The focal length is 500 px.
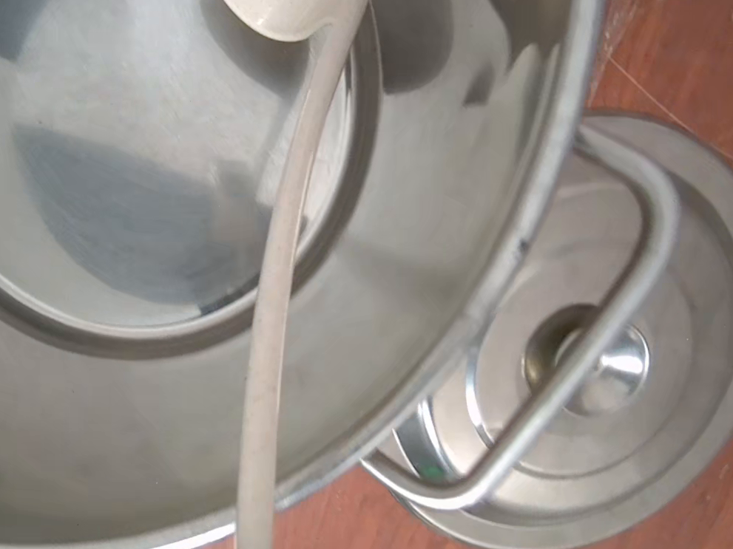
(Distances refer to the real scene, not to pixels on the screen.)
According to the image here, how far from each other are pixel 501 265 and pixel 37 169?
234 mm

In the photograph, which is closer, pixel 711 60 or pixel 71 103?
pixel 71 103

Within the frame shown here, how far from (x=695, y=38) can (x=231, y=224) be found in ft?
0.89

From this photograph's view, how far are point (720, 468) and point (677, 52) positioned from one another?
0.26m

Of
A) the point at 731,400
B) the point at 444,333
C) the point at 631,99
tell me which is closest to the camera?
the point at 444,333

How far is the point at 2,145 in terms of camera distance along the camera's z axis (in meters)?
0.23

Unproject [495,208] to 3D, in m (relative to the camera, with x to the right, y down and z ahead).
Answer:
(0.030, -0.015, 0.138)

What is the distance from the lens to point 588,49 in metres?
0.12

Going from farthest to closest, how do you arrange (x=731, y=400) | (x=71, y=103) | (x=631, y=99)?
(x=731, y=400)
(x=631, y=99)
(x=71, y=103)

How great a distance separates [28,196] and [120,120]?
6.2 cm

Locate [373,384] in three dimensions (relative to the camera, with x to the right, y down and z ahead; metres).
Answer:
(0.001, 0.029, 0.143)

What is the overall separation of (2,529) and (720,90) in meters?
0.40

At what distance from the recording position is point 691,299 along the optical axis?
13.65 inches

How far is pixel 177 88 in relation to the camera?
0.821 feet

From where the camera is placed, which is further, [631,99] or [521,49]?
[631,99]

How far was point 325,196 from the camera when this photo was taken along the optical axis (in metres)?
0.27

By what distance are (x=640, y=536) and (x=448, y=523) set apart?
146mm

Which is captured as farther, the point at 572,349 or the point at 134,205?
the point at 134,205

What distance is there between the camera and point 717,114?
1.115ft

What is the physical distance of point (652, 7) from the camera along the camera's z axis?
0.32m

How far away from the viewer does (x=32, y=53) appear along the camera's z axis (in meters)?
0.23

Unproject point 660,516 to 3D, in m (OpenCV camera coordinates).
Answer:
(0.200, 0.161, 0.388)

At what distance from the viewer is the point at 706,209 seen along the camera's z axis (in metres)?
0.34
